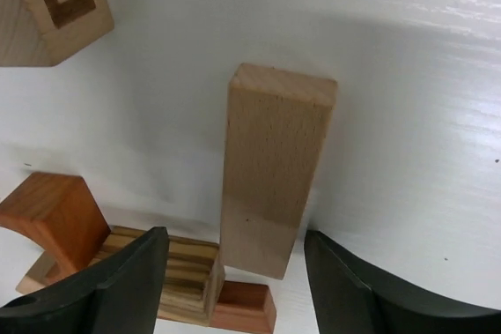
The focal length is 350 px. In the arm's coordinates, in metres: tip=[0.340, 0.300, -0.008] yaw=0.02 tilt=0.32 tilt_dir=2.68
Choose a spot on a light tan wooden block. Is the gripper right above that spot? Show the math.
Light tan wooden block: pixel (280, 109)
Where the gripper would land: (234, 235)
Error right in the picture ≈ 0.016 m
Error up in the picture ≈ 0.067 m
Picture right, in the arm's axes = (cos(yaw), sin(yaw)) = (cos(0.02), sin(0.02)) = (1.000, 0.020)
Picture up, in the arm's axes = (-sin(yaw), cos(yaw)) = (-0.020, 1.000)
Move = error right * picture right + error up * picture up = 0.016 * (1.000, 0.020) + 0.067 * (-0.020, 1.000) = (0.015, 0.067) m
Target = tip + move = (0.340, 0.300) + (0.015, 0.067) = (0.355, 0.367) m
Distance to move = sqrt(0.015^2 + 0.067^2) = 0.069 m
Lined up (within 0.02 m)? 0.069 >= 0.02, so no
